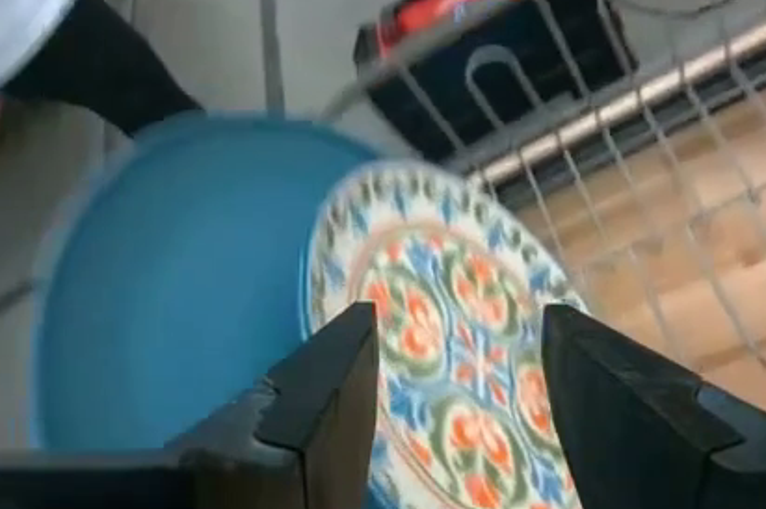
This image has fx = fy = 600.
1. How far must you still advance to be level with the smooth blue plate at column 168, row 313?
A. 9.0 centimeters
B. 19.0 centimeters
A.
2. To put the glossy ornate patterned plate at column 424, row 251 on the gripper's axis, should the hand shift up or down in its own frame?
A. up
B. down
B.
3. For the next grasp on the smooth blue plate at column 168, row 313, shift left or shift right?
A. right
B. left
B.
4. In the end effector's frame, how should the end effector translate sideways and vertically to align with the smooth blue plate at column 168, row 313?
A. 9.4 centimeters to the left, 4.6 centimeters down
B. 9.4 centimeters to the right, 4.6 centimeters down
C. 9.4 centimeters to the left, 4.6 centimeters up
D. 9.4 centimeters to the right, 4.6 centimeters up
A.
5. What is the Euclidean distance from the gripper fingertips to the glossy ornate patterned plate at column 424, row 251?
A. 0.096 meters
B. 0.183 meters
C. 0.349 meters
B.
